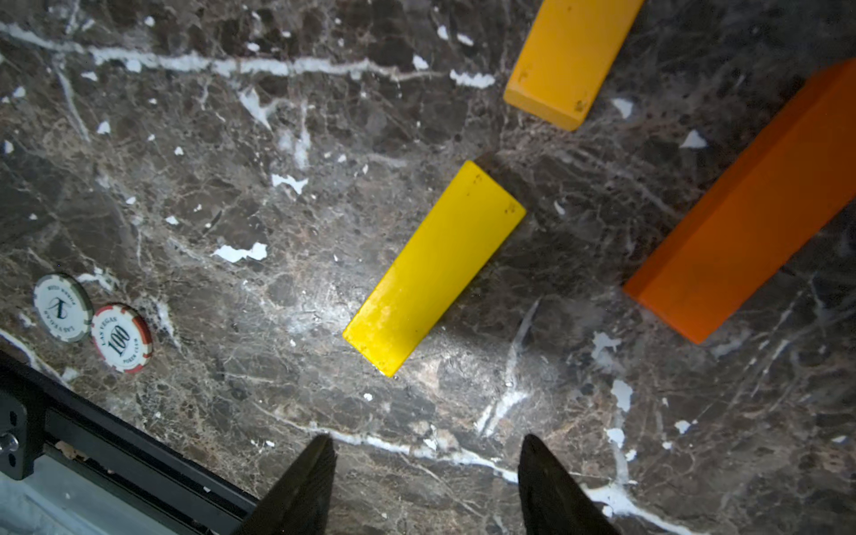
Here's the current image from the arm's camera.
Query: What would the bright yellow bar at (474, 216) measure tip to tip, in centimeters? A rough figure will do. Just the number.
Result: 9
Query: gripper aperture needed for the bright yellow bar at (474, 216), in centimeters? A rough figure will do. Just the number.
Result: 3
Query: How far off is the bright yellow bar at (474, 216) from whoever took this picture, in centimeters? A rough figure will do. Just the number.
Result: 12
